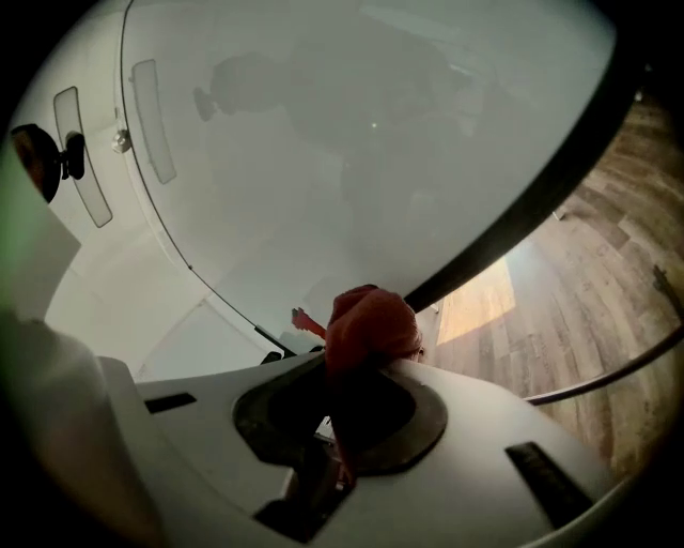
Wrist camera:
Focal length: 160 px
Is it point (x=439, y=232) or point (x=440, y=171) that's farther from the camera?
point (x=439, y=232)
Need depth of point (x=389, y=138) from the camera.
~69 millimeters
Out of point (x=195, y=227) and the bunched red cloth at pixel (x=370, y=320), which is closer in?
the bunched red cloth at pixel (x=370, y=320)
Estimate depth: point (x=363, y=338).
~90 millimeters
